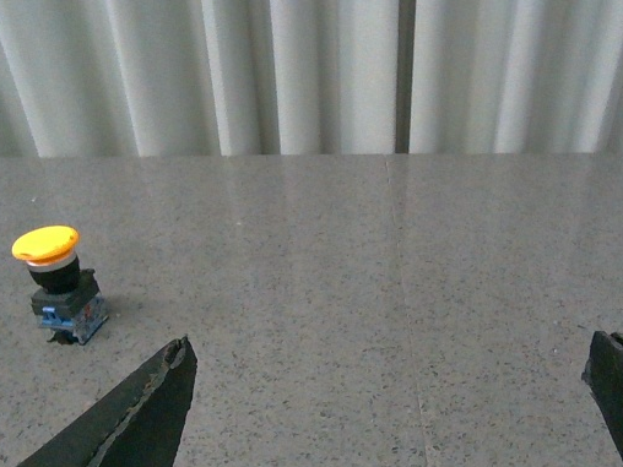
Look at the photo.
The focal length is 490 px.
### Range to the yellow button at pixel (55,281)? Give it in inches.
12.8in

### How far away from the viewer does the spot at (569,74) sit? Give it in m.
0.630m

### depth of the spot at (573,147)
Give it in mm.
669mm

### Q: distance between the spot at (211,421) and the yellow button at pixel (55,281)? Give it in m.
0.141m

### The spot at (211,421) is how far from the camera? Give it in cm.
28.3cm

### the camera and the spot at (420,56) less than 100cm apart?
yes

